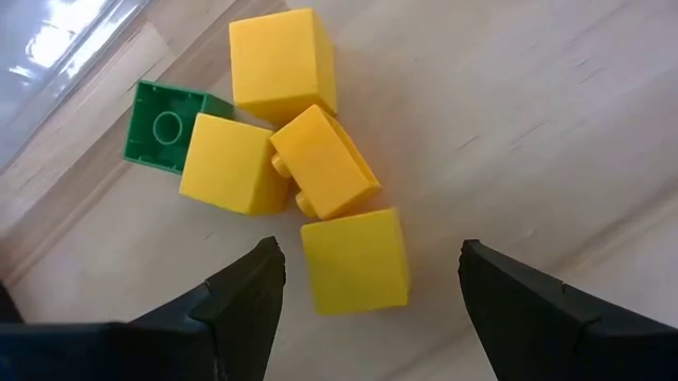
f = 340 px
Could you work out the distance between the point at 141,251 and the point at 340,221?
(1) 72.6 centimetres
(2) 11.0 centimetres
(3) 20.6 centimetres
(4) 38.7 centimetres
2
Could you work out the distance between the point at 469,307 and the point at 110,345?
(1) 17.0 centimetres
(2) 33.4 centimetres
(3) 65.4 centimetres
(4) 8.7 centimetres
4
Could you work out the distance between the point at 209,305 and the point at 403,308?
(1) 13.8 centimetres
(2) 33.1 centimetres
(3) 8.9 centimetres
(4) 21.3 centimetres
3
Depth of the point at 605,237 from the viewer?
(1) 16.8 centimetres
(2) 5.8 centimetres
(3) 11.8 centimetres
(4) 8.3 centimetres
3
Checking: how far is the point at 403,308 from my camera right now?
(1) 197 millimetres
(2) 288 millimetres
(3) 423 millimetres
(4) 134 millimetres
4
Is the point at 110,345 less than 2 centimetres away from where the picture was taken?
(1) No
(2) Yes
1
